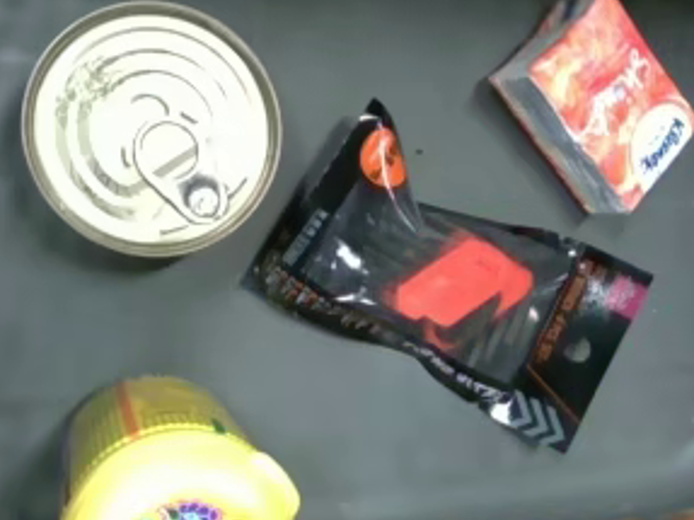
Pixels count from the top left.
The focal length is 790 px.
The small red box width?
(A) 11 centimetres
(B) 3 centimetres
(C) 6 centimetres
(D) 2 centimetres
(C)
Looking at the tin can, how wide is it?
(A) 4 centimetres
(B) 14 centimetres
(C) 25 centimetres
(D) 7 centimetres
(D)
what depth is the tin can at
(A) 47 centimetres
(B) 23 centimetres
(B)
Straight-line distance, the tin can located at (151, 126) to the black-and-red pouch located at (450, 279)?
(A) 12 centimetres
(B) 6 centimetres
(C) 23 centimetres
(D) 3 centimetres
(A)
